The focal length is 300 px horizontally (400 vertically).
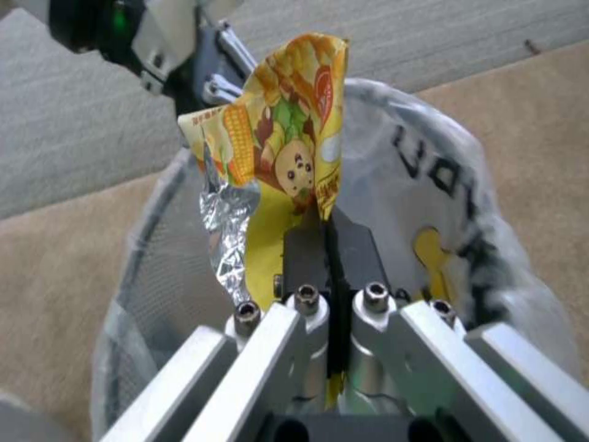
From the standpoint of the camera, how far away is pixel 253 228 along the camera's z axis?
13.8cm

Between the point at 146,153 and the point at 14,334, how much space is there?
0.35 m

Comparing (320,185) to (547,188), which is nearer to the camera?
(320,185)

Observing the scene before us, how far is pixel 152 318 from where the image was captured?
0.20 metres

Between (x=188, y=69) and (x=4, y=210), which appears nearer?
(x=188, y=69)

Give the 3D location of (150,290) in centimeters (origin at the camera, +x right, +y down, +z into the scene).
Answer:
(-9.9, 3.6, 20.3)

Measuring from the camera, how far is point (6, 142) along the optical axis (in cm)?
74.7

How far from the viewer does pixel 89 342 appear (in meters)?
0.49

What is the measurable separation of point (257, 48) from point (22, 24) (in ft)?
2.85

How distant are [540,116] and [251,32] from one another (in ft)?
2.47

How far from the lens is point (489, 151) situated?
601 millimetres

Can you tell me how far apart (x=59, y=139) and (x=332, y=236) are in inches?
34.61

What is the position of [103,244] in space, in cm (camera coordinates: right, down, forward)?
(-37.6, 3.5, 57.8)

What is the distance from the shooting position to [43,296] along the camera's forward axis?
0.54 m

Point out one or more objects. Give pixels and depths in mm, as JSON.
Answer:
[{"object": "yellow snack wrapper", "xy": [288, 148], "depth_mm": 132}]

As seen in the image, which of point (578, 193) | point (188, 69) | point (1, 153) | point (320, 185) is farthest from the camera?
point (1, 153)

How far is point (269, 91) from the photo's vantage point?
12.8 centimetres

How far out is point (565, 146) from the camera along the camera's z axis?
0.59 meters
